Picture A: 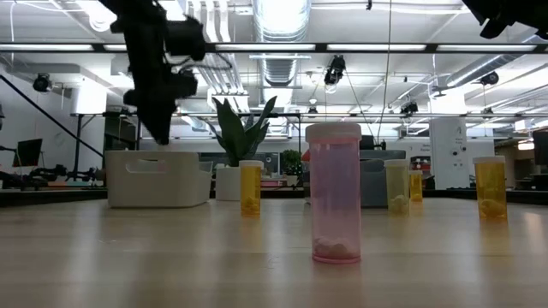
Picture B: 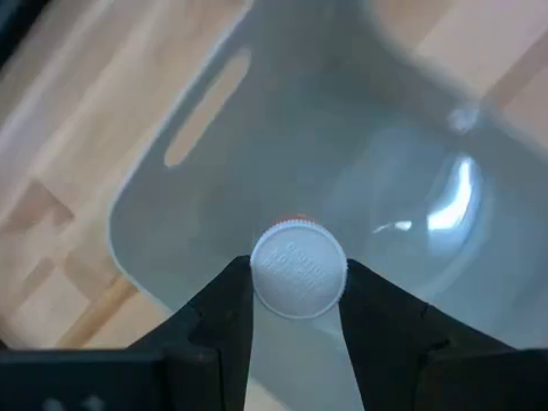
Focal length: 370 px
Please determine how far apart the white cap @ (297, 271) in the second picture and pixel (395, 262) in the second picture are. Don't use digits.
thirteen centimetres
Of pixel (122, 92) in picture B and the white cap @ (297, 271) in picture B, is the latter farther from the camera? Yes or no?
no
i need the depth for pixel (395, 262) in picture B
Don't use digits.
twenty-one centimetres
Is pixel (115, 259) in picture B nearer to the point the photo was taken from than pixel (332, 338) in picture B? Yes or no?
yes
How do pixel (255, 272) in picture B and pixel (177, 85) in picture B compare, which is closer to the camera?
pixel (255, 272) in picture B
